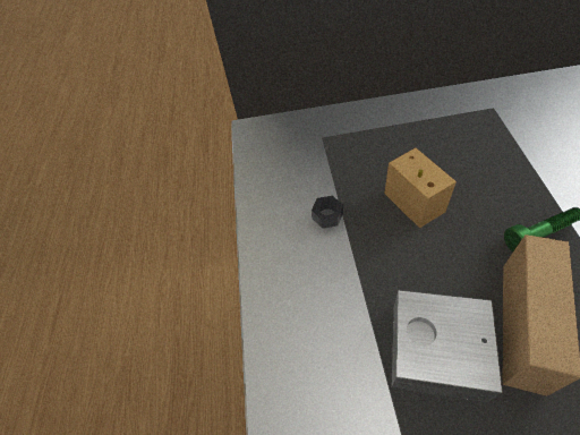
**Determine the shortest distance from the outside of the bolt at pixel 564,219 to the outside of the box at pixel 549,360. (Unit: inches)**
0.5

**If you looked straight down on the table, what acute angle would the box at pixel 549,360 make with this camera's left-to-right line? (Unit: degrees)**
73

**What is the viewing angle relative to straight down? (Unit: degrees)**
36

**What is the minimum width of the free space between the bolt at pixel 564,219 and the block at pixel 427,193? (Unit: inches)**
2.5

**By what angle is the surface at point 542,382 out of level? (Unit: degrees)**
90

